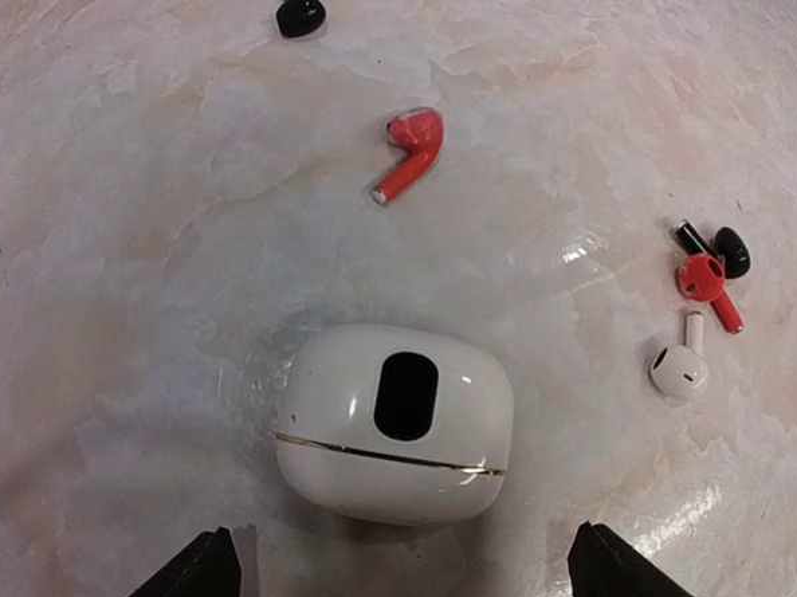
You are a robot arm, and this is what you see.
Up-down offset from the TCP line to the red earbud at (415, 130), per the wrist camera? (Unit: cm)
up by 8.0 cm
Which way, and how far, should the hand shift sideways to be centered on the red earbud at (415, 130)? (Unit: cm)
right by 0.4 cm
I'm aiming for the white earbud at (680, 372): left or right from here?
right
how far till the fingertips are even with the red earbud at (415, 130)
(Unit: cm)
7.8 cm
